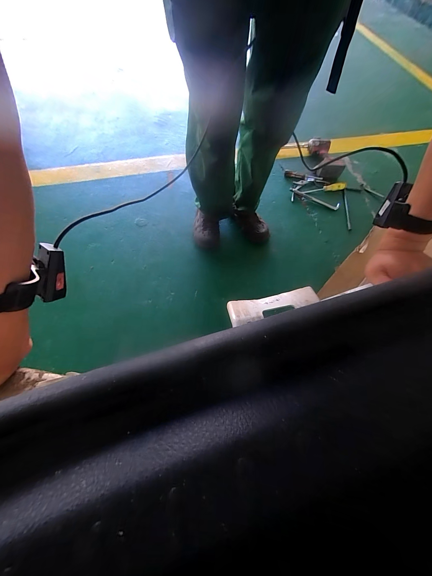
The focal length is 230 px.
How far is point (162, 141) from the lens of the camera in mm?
1252

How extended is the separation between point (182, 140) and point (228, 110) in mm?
822

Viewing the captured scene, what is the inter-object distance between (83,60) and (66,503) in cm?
210.3

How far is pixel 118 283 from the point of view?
85.7 cm

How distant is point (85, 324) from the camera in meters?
0.757

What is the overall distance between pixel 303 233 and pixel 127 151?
1007 millimetres

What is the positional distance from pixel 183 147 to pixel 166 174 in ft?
0.752

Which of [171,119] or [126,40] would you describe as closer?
[171,119]

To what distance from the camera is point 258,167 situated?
759mm

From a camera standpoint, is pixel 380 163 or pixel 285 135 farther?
pixel 380 163

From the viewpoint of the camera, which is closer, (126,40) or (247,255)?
(247,255)

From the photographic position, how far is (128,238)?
37.72 inches

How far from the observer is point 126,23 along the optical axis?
1.447 m

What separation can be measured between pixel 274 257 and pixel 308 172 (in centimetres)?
53.8

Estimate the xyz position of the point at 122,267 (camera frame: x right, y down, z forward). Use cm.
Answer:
(-37.1, -8.3, 89.6)

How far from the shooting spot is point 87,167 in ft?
3.722

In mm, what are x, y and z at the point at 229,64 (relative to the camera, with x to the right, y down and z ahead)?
(29, -475, 481)

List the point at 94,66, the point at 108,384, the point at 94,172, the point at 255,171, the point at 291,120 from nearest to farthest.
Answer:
the point at 108,384 < the point at 291,120 < the point at 255,171 < the point at 94,172 < the point at 94,66

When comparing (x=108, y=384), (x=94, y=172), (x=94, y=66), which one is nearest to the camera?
(x=108, y=384)

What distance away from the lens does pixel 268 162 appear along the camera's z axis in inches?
30.87

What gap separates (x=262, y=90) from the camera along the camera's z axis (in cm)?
60.0

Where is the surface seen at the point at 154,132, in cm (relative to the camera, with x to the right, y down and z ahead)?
(-34.4, -87.1, 126.4)

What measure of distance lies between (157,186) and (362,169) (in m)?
1.064
